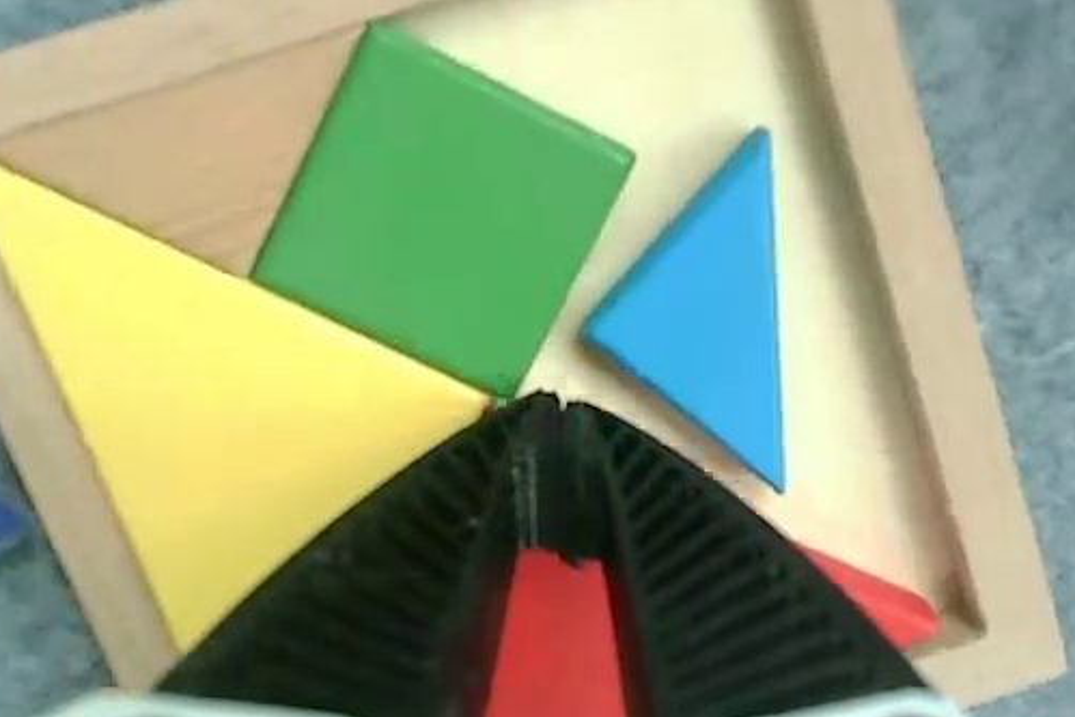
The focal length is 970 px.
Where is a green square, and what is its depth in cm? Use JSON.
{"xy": [444, 207], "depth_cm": 11.7}
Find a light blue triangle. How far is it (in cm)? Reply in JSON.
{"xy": [690, 319], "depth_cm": 12.1}
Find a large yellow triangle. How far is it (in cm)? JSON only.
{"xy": [235, 412], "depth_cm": 12.0}
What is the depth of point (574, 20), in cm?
12.0
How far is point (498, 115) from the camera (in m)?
0.116
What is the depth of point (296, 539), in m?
0.123
